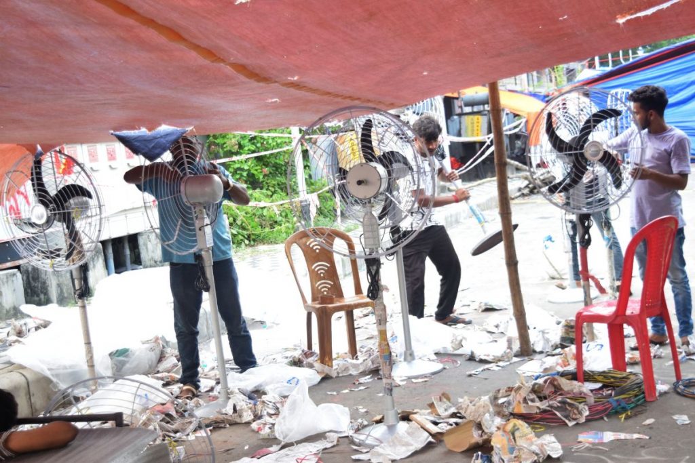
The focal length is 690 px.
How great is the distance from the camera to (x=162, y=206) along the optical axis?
5.17 meters

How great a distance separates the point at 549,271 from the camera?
27.8 ft

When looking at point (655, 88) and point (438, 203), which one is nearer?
point (655, 88)

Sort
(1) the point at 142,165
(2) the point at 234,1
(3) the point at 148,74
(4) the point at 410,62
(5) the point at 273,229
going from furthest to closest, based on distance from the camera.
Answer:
1. (5) the point at 273,229
2. (1) the point at 142,165
3. (4) the point at 410,62
4. (3) the point at 148,74
5. (2) the point at 234,1

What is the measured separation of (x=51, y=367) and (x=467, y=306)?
4315 mm

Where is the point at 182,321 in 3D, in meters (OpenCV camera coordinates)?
(-1.30, 0.71, 5.43)

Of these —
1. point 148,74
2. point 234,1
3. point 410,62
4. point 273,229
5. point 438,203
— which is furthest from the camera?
point 273,229

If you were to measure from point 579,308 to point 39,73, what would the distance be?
17.8 ft

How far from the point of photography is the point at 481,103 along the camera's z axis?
62.3ft

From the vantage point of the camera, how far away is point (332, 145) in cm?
413

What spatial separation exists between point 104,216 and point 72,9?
2986 millimetres

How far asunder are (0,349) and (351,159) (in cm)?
403

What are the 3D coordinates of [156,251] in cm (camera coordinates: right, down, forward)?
(-297, 32, 1078)

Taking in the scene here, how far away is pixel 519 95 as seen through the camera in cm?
1750

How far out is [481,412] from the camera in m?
4.12

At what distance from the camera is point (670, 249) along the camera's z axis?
436cm

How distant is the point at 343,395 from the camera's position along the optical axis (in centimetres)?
522

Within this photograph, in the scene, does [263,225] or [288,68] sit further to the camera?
[263,225]

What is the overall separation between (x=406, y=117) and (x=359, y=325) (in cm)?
301

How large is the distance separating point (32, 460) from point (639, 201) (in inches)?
173

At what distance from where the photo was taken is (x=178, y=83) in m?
3.46

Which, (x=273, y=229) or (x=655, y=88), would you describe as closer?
(x=655, y=88)

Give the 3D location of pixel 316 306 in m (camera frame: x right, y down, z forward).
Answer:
(-0.26, 0.63, 5.87)
